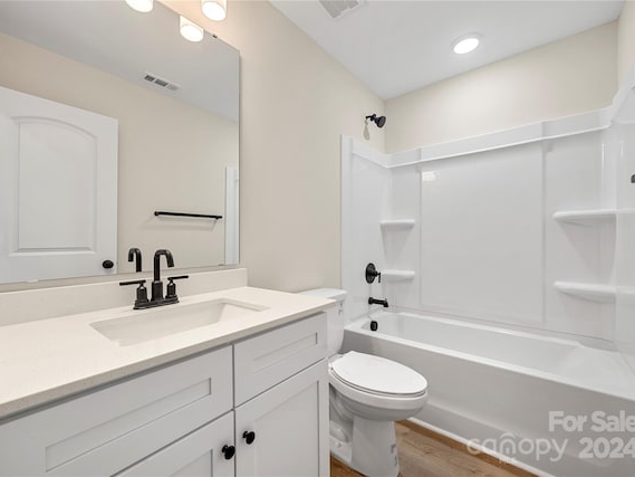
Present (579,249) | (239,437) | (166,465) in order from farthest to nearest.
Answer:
(579,249) → (239,437) → (166,465)

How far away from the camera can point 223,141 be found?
140 centimetres

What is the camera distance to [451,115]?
2.44 m

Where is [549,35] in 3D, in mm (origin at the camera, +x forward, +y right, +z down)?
(1961, 1520, -1334)

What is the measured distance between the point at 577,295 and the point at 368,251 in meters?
1.38

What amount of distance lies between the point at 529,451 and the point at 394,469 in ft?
2.34

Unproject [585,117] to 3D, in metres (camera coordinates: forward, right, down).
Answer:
(1.92, 1.71, -0.77)

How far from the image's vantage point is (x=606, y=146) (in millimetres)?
1857

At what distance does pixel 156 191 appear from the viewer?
117 centimetres

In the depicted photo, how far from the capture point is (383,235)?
2.72 meters

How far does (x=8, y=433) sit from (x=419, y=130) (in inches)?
113

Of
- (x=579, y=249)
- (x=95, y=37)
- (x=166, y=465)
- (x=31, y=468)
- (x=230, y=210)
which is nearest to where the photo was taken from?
(x=31, y=468)

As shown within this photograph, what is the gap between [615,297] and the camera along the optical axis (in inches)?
69.7

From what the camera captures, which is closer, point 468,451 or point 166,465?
point 166,465

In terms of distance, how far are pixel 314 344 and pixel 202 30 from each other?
1468mm

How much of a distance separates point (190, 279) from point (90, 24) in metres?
1.02

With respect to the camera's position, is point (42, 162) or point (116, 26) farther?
point (116, 26)

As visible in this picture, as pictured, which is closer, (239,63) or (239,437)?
(239,437)

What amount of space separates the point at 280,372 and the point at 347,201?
155 centimetres

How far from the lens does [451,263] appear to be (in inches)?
94.9

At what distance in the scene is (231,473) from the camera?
75 centimetres

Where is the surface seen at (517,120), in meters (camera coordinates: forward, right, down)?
(2.17, 1.45, -0.86)

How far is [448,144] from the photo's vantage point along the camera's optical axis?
95.3 inches
